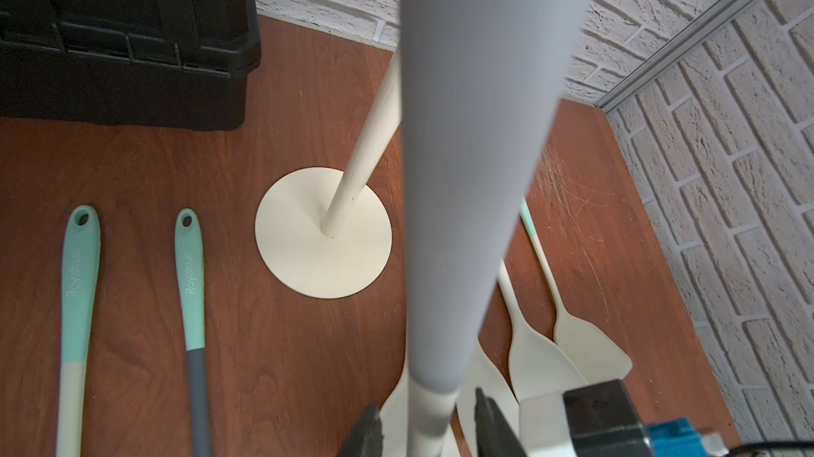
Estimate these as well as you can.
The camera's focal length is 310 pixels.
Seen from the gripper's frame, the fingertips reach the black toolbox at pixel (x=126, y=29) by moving 0.197 meters left, 0.106 meters up and 0.173 meters forward.
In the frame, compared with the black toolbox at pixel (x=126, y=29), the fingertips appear lower.
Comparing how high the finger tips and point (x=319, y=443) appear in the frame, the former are higher.
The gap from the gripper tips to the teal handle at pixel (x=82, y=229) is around 0.310 meters.
